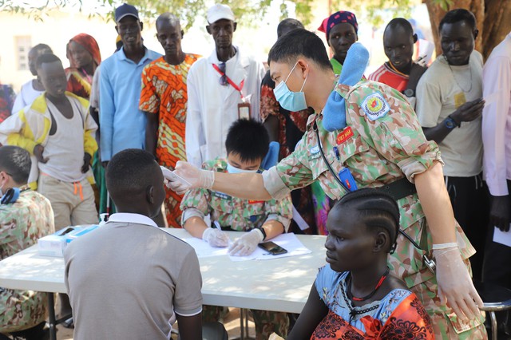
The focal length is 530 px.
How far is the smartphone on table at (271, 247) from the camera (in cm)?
285.0
